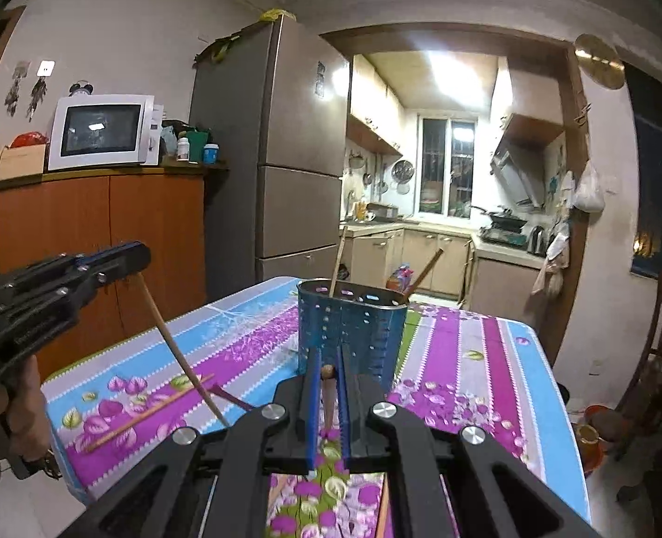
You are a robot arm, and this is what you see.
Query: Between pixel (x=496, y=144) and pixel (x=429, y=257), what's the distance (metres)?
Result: Straight line: 1.48 m.
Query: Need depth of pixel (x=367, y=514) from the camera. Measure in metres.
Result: That's 0.19 m.
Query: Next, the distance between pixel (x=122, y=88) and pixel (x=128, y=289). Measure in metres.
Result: Around 0.93 m, point to point.
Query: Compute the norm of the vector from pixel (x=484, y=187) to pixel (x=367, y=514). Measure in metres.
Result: Around 3.65 m, point to point.
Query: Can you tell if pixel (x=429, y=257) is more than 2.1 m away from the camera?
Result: Yep.
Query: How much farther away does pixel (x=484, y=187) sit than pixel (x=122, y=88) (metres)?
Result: Pixel (x=484, y=187) is farther by 2.23 m.
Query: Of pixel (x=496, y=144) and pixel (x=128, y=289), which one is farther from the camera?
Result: It's pixel (x=496, y=144).
